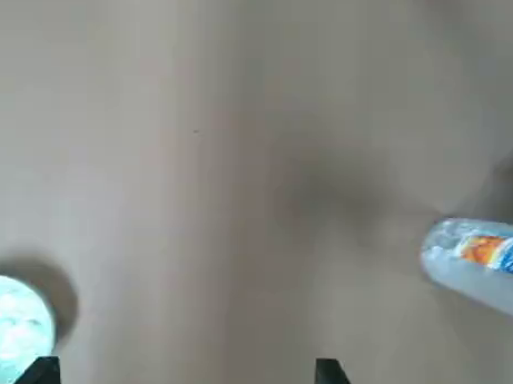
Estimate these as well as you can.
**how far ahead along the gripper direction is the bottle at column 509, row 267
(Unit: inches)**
~9.7 in

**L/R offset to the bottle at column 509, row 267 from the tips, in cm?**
right 27.9 cm

